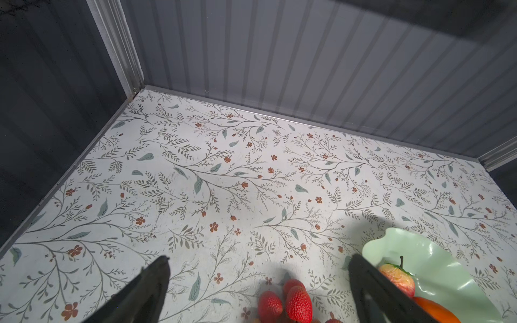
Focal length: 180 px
> The red strawberry at pixel 299,304 vs. the smaller orange at pixel 435,310: which is closer to the gripper fingertips?
(A) the smaller orange (B) the red strawberry
(B)
> What horizontal direction in the frame should the mint-green fruit bowl at pixel 444,283 be shifted so that it lines up with the gripper?
(A) left (B) right
(A)
